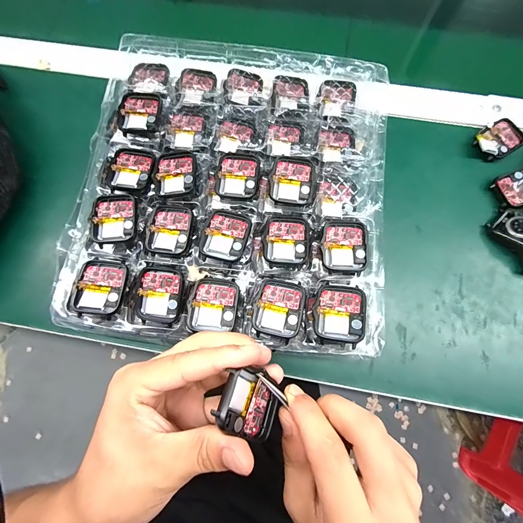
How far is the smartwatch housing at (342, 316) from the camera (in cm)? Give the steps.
Endpoints: (339, 285), (339, 342)
True span: about 4.4 cm
Span in pixels = 342 - 285 = 57 px
Focal length: about 280 px
Depth = focal length * true span / span in pixels = 280 * 4.4 / 57 = 21.6 cm
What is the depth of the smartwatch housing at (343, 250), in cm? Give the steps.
Endpoints: (343, 221), (344, 274)
True span: about 4.4 cm
Span in pixels = sqrt((344 - 343)^2 + (274 - 221)^2) = 53 px
Depth = focal length * true span / span in pixels = 280 * 4.4 / 53 = 23.2 cm
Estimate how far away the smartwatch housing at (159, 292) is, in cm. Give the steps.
Endpoints: (159, 269), (160, 322)
True span: about 4.3 cm
Span in pixels = sqrt((160 - 159)^2 + (322 - 269)^2) = 53 px
Depth = focal length * true span / span in pixels = 280 * 4.3 / 53 = 22.7 cm
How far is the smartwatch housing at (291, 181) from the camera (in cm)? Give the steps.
Endpoints: (291, 158), (291, 205)
True span: about 4.2 cm
Span in pixels = 205 - 158 = 47 px
Depth = focal length * true span / span in pixels = 280 * 4.2 / 47 = 25.0 cm
